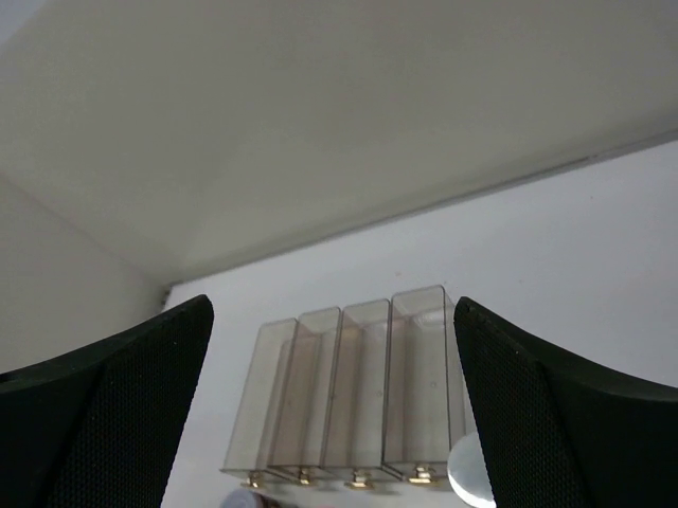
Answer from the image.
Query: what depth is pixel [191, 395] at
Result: 131 mm
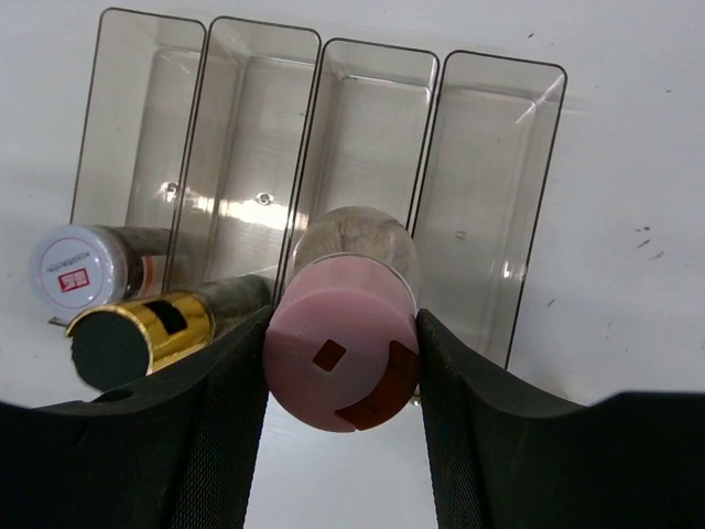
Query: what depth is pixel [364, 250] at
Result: 153 mm
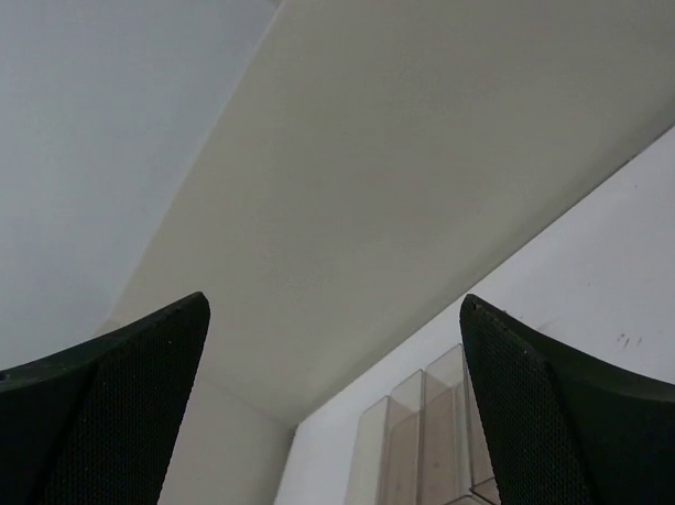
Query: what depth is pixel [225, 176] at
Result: 793 mm
